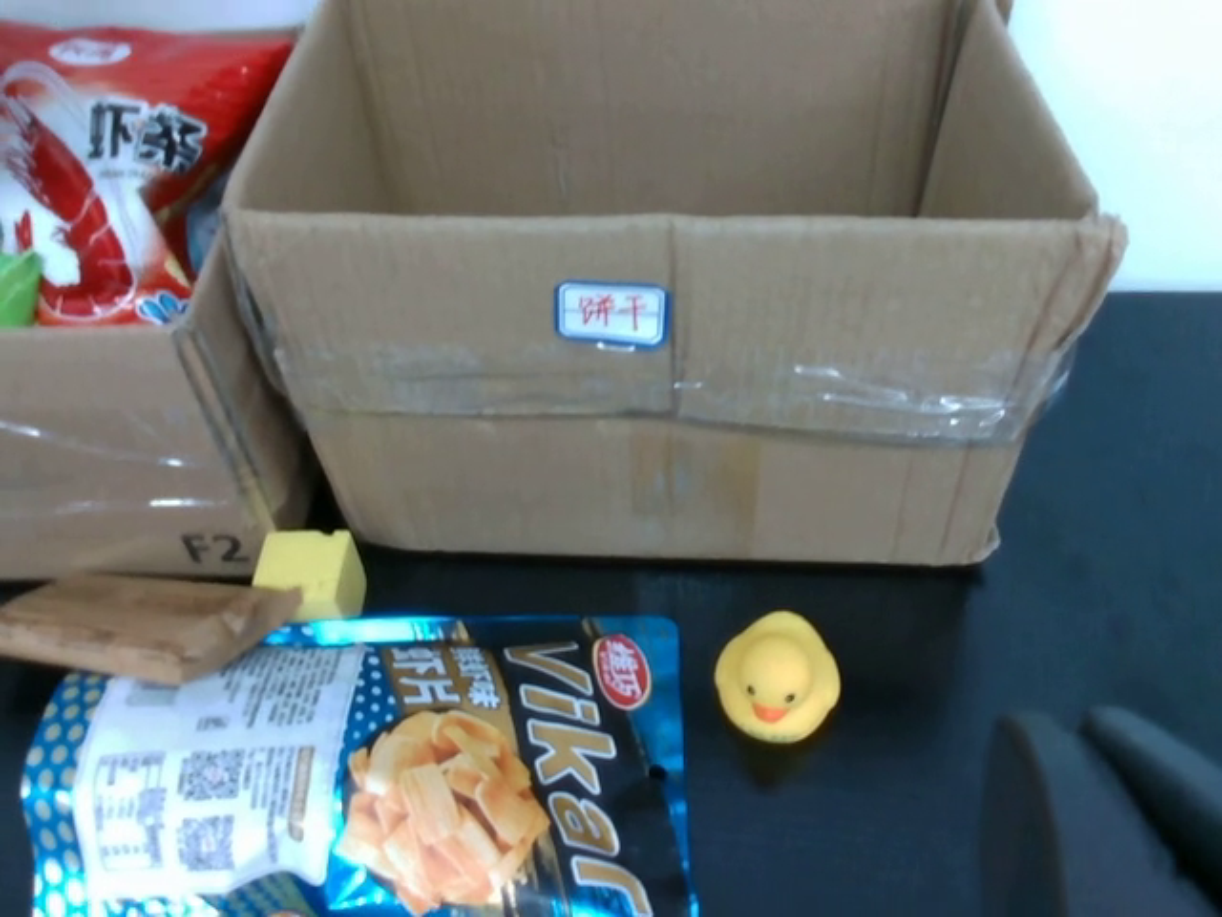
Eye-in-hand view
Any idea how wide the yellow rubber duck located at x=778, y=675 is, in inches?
1.9 in
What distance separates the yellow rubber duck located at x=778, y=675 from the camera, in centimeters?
42.6 cm
